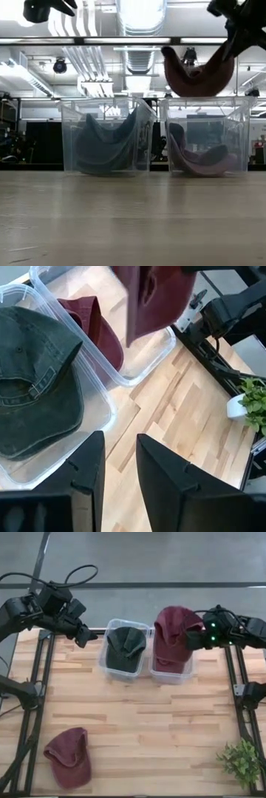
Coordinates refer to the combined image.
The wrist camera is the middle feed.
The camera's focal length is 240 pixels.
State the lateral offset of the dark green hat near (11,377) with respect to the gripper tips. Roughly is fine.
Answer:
left by 141 millimeters
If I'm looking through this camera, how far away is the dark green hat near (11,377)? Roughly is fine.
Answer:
about 343 millimeters
